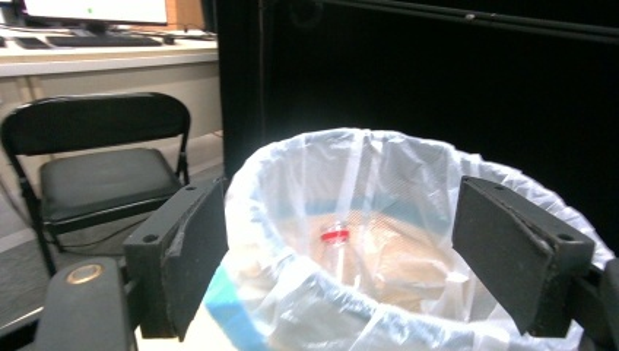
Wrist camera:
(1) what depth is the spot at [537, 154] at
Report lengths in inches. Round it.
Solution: 42 inches
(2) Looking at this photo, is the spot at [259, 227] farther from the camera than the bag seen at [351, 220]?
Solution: no
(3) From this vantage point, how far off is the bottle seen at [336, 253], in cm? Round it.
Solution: 34 centimetres
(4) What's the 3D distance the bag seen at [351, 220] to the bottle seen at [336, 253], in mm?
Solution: 42 millimetres
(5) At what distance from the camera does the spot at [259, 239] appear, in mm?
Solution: 165 millimetres
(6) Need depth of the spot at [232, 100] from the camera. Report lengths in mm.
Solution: 1593 millimetres
